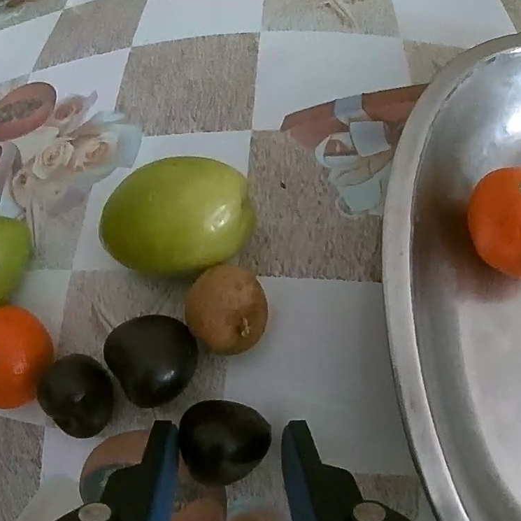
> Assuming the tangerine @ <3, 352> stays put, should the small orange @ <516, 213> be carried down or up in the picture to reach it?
down
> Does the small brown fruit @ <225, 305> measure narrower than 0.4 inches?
no
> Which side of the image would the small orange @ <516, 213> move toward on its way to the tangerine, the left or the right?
left
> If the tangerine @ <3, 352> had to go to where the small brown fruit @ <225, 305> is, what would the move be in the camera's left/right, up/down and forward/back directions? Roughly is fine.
3 inches to the right; 1 inch up; 0 inches back
